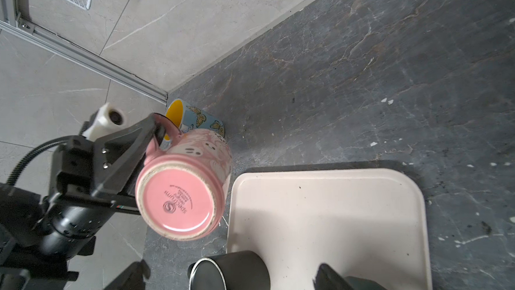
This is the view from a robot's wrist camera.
how far ahead along the gripper direction is the blue butterfly-print mug @ <205, 120>
Report lengths in inches. Leave out the unit. 13.4
Relative to the gripper, is the blue butterfly-print mug @ <205, 120> on the left? Yes.
